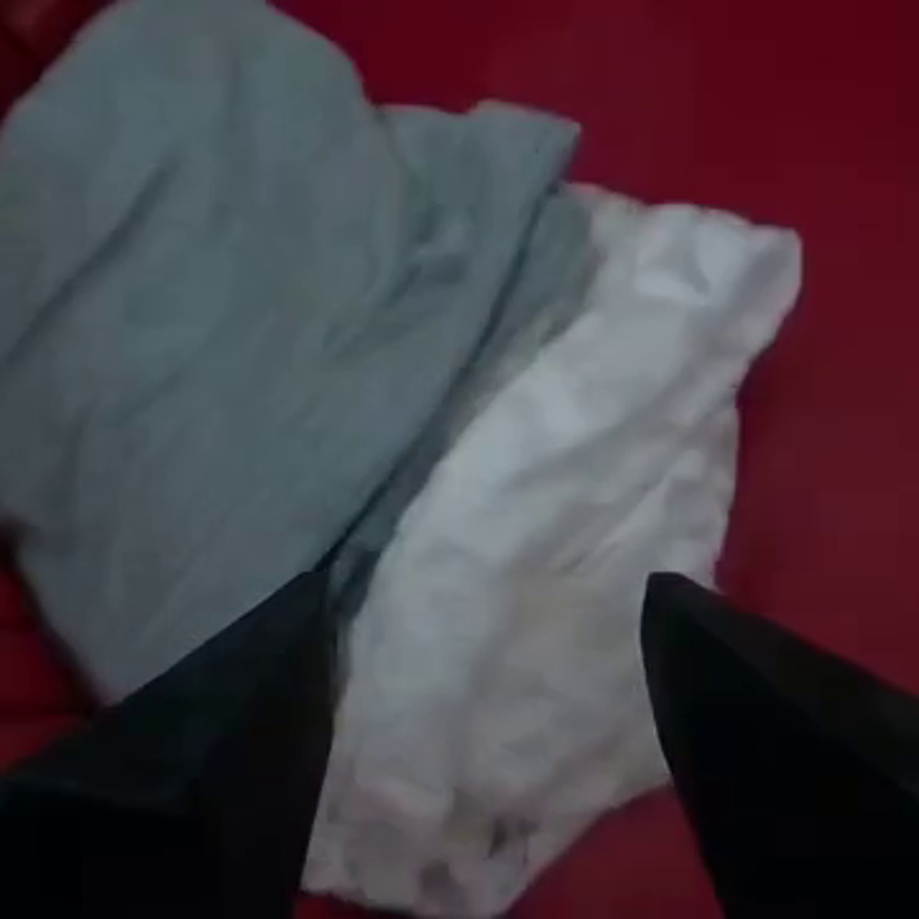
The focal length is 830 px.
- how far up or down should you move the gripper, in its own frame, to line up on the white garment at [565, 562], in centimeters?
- down: 3.9 cm
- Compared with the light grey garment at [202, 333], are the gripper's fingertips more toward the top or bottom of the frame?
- bottom
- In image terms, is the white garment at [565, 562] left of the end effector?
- no
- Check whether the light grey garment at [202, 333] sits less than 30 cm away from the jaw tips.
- yes
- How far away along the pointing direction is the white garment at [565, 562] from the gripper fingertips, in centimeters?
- 8.9 cm
